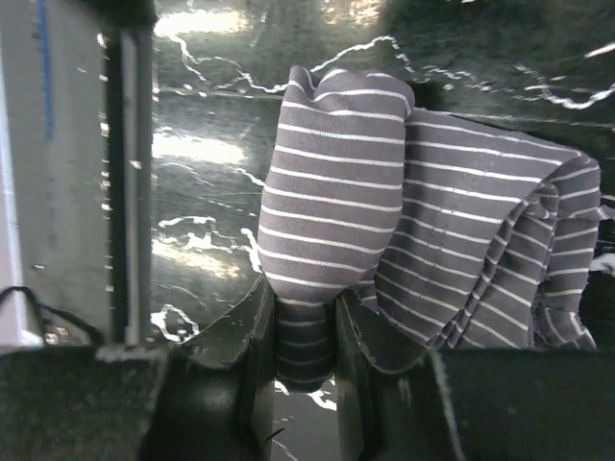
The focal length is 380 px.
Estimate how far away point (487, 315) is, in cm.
11.9
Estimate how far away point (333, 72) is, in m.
0.11
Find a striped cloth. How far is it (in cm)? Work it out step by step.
Pixel: (457, 225)
Edges: (260, 224), (592, 256)
Size in pixels = sqrt((592 - 260)**2 + (256 - 224)**2) = 334 px
True size ~ 10.0 cm
Depth = focal length * true size / size in pixels = 380 * 10.0 / 334 = 11.4 cm
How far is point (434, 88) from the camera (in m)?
0.14
